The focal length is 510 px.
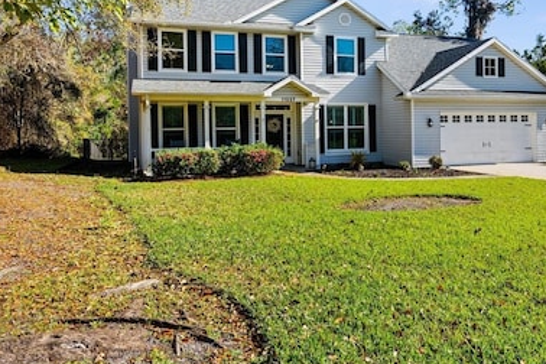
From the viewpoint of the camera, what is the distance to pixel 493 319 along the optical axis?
4120 millimetres

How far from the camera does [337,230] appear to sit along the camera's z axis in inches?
302

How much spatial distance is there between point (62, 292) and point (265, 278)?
1.98 meters

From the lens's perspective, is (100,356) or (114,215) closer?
(100,356)

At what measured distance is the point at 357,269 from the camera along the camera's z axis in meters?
5.62

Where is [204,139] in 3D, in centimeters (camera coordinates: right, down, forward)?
(-234, -152, 1785)

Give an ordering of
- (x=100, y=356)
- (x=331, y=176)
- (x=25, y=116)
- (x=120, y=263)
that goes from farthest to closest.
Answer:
(x=25, y=116) > (x=331, y=176) > (x=120, y=263) > (x=100, y=356)

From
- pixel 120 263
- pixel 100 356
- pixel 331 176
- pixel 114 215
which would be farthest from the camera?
pixel 331 176

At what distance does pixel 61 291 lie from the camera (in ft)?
17.6

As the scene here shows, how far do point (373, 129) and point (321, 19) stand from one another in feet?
15.9

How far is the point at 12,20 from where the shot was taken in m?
11.4

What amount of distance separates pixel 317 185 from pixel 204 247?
6800 millimetres

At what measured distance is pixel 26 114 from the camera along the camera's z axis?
22610mm

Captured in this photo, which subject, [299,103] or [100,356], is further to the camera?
[299,103]

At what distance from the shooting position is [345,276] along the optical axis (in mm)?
5377

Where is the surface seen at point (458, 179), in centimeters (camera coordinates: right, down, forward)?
(538, -7, 1428)

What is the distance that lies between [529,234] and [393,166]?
40.7 ft

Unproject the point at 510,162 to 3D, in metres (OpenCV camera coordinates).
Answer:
(9.78, -0.79, 20.05)

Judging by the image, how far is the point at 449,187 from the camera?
1264 centimetres

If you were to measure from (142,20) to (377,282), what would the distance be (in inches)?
487

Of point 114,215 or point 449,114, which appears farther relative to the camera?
point 449,114

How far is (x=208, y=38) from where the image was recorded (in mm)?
17937

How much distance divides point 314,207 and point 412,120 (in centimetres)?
1010
